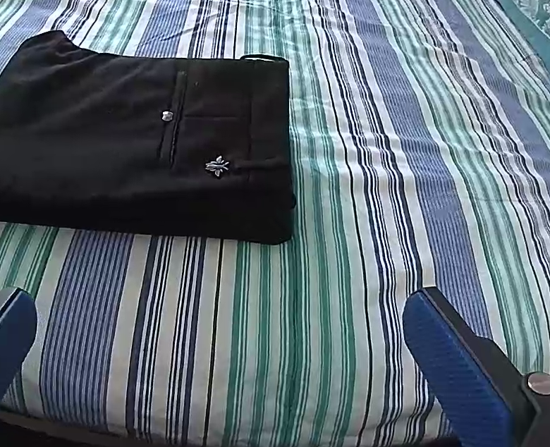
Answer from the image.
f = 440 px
lens-to-point (x=412, y=443) distance:
33 cm
point (x=132, y=391) or point (x=166, y=77) farther away:
point (x=166, y=77)
camera-to-point (x=266, y=24) distance:
60 cm
